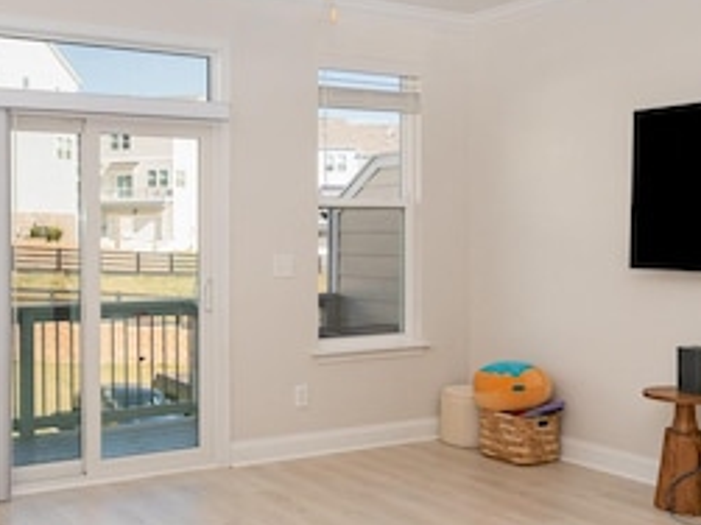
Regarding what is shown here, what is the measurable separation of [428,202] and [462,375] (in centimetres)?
119

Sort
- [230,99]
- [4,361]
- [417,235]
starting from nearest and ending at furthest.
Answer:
[4,361] → [230,99] → [417,235]

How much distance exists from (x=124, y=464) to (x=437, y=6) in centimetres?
343

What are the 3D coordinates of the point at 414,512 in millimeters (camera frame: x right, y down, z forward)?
(288, 1218, 4480)

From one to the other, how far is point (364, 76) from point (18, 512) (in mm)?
3357

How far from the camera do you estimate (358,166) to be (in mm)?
5822

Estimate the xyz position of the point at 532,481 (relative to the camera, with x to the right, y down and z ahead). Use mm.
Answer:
(953, 1194, 5113)

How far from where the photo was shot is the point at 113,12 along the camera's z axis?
470cm

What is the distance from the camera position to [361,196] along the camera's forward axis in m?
5.85

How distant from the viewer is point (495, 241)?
6069 millimetres

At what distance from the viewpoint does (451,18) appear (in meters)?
6.05

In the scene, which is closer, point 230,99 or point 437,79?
point 230,99

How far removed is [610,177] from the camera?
5.38 metres

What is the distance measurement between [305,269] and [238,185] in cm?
69

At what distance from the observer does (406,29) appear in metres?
5.89

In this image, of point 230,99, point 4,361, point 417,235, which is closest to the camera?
point 4,361

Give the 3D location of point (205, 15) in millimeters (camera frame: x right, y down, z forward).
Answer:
(-841, -1412, 5033)

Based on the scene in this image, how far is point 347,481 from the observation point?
497 cm

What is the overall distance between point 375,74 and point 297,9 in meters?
0.70

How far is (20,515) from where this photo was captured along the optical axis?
4145 mm

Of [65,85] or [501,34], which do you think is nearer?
[65,85]

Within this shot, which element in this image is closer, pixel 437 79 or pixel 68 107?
pixel 68 107

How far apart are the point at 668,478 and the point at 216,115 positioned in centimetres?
298
